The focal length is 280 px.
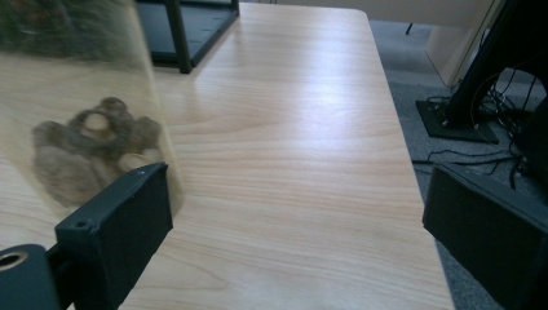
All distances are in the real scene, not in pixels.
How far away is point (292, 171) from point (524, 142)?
4.475 ft

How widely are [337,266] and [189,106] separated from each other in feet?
0.57

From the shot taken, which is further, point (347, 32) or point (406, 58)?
point (406, 58)

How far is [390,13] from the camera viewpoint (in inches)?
58.12

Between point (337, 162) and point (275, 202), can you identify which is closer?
point (275, 202)

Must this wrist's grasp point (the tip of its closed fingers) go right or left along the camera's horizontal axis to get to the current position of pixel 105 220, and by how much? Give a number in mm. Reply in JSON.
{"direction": "left", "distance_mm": 45}

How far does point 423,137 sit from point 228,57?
121.3cm

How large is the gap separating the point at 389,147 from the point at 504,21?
4.102 ft

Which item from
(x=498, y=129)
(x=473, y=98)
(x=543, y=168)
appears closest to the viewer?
(x=543, y=168)

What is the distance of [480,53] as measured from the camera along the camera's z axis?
1150 mm

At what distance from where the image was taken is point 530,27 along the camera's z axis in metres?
1.04

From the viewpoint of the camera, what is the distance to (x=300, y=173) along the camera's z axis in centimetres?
18.4

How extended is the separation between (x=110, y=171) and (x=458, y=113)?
150.0 cm

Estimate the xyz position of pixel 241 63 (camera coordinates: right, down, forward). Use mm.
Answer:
(-35, -98, 303)

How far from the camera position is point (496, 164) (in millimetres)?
1157

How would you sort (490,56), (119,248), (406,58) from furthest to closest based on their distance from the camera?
(406,58)
(490,56)
(119,248)

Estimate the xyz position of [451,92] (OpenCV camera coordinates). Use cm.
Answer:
(101.6, -35.6, 159.0)

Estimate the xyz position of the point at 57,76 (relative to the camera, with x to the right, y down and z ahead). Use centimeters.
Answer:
(-7.1, -2.6, 9.1)

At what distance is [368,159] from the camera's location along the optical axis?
19.6cm

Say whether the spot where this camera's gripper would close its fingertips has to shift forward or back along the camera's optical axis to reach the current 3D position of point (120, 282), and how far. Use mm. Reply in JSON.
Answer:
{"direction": "back", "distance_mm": 48}

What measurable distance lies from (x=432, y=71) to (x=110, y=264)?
6.921ft

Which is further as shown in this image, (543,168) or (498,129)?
(498,129)

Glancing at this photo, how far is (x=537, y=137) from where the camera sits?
3.489ft

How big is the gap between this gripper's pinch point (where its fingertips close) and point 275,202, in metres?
0.06

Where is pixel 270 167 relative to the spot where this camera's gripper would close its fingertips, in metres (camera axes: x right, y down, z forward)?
(-0.011, 0.002, 0.076)

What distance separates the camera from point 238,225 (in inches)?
6.07

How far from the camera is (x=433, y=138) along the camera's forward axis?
127.7cm
